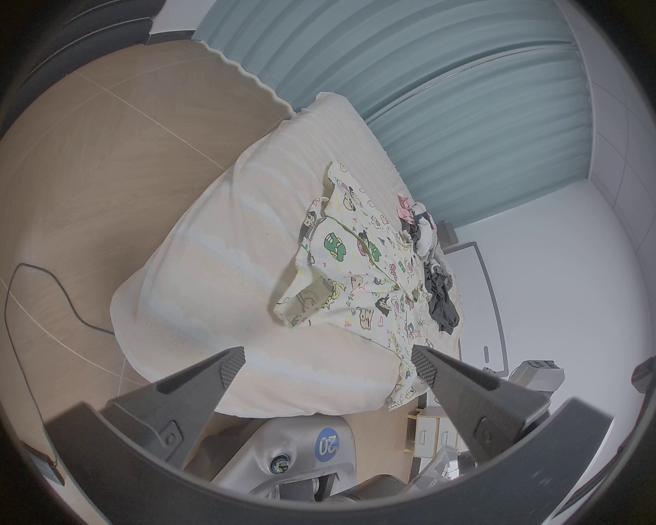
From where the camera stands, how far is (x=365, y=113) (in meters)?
1.14

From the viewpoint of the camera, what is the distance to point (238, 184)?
20.5 centimetres

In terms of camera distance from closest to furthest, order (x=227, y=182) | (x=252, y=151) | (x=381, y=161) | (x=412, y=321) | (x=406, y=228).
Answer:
(x=227, y=182) → (x=252, y=151) → (x=412, y=321) → (x=406, y=228) → (x=381, y=161)

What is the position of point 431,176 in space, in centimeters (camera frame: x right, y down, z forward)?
(102.9, -85.0, 150.0)

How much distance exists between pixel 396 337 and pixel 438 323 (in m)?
0.64

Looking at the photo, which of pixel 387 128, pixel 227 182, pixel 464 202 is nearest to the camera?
pixel 227 182

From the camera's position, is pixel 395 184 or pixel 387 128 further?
pixel 387 128

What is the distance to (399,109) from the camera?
1064mm

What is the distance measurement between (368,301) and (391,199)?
60.6 centimetres

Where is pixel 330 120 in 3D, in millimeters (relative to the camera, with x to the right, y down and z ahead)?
(13, -513, 537)

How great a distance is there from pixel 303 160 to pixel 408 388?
59.5 cm

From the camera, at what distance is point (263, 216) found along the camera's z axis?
20.9 centimetres

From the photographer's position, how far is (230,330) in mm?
140

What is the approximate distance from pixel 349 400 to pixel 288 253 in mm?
238

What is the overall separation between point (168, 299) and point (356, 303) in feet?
0.82

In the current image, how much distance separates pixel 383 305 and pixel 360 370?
143 millimetres

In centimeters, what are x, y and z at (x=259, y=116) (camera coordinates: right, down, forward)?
(-43.7, -94.8, 90.5)

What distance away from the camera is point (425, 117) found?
41.70 inches

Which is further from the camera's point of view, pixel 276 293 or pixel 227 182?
pixel 227 182

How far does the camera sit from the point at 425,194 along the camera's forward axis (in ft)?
5.57

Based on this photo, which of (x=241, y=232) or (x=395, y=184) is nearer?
(x=241, y=232)

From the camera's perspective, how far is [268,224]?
0.21m

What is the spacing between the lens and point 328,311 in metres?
0.23
